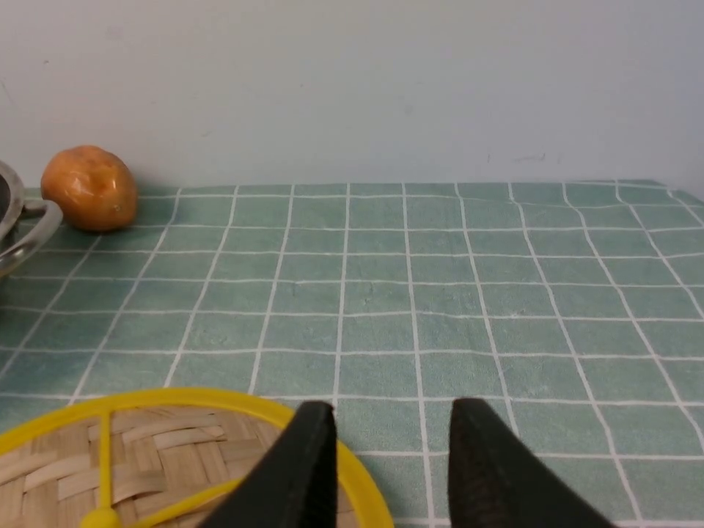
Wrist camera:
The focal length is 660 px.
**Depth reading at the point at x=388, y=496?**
Around 28.5 cm.

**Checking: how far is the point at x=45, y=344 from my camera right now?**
Around 38.4 cm.

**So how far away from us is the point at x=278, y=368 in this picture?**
Around 36.4 cm.

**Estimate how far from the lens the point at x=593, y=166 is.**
Around 55.7 cm.

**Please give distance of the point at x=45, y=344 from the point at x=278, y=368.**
Around 13.5 cm.

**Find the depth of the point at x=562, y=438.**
Around 31.7 cm.

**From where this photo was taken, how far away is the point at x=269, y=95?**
Around 52.9 cm.

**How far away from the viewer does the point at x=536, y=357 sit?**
Around 37.2 cm.

